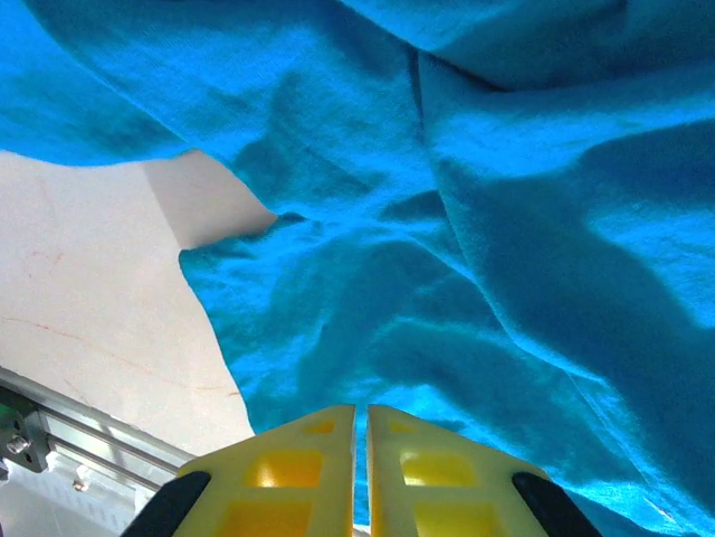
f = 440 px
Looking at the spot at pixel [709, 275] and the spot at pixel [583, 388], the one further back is the spot at pixel [583, 388].
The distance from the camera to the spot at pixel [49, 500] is thirty-six centimetres.
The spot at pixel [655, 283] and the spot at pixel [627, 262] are one centimetre apart.
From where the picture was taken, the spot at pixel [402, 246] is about fourteen centimetres away.
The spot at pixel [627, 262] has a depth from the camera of eleven centimetres.
